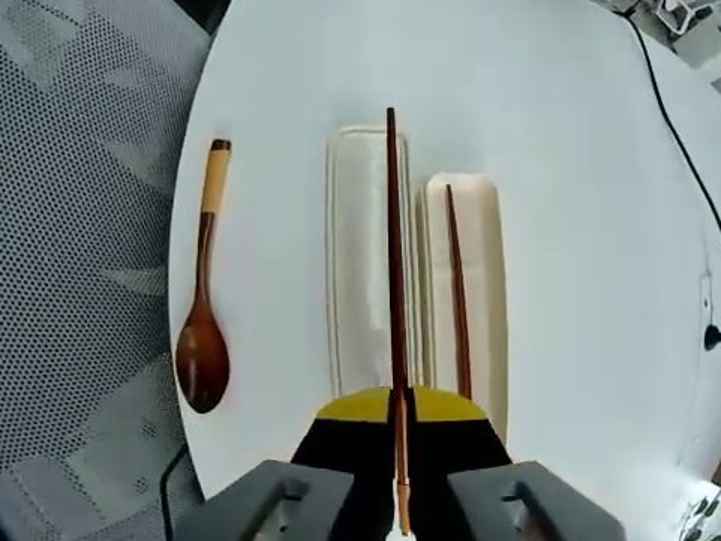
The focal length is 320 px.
The point at column 357, row 150 is at a depth of 8.4 inches.
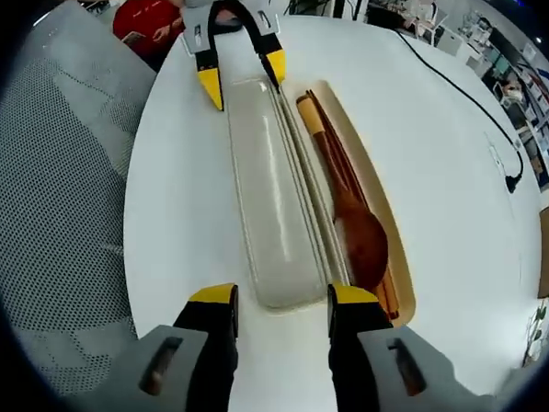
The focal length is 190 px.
The point at column 157, row 174 is at a depth of 6.4 inches.
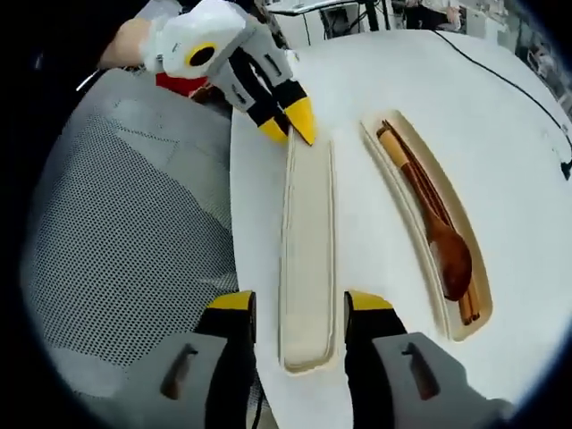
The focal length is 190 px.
The point at column 376, row 293 is at a depth of 5.5 inches.
